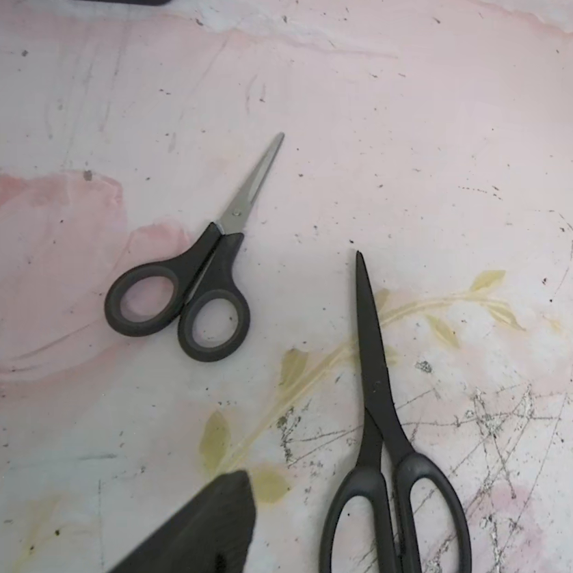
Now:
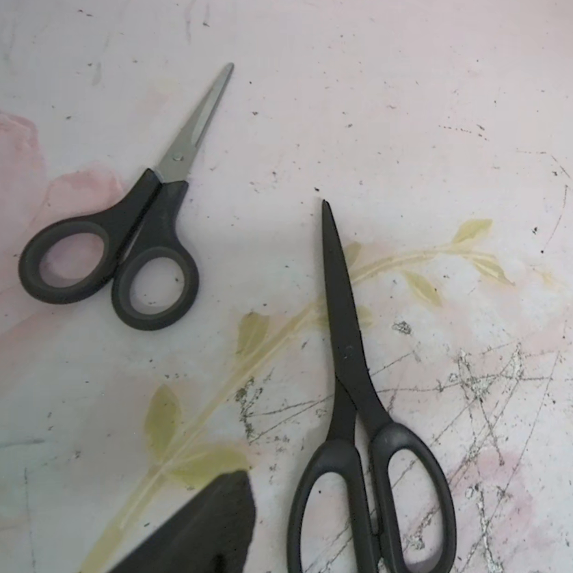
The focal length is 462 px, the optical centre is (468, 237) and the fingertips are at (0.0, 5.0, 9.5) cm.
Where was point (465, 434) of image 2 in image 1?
[480, 467]
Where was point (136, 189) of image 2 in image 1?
[201, 240]
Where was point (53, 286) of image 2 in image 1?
[131, 321]
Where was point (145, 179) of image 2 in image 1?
[209, 231]
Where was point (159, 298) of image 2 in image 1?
[216, 333]
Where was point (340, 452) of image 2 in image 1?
[367, 478]
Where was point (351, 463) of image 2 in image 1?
[377, 488]
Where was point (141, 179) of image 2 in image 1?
[205, 231]
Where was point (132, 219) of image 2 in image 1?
[197, 265]
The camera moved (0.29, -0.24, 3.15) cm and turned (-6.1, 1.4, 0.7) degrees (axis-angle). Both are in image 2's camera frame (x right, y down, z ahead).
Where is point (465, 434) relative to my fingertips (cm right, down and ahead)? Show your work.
Same point in image 1: (480, 467)
Lens distortion: small, but non-square pixels can throw off triangulation
Estimated depth ≈ 23.1 cm
Right of the camera ≈ -0.2 cm
Down from the camera ≈ 9.3 cm
From the fingertips = (right, down, depth) - fingertips = (-0.2, 9.3, 23.1) - (0.0, 5.0, 9.5) = (-0.2, 4.3, 13.6) cm
Between the fingers? no
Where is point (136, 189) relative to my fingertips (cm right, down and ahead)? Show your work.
Same point in image 1: (201, 240)
Lens distortion: small
Without the rotation = (201, 240) rotated by (6.1, -1.4, -0.7) degrees = (184, 194)
Shift in x = 184 - 136 = 48 px
Pixels from centre = 184 - 468 = -284 px
Depth = (focal length * move right - pixels from centre * move ahead) / shift = (462 * 0.29 - (-284) * 3.15) / 48 = (133.98 - (-894.6)) / 48 = 1028.58 / 48 = 21.4 cm
Right of the camera = (x - centre x) * depth / focal length = (136 - 468) * 21.4 / 462 = -15.4 cm
Down from the camera = (y - centre y) * depth / focal length = (189 - 237) * 21.4 / 462 = -2.2 cm
From the fingertips = (right, down, depth) - fingertips = (-15.4, -2.2, 21.4) - (0.0, 5.0, 9.5) = (-15.4, -7.2, 11.9) cm
Between the fingers? no
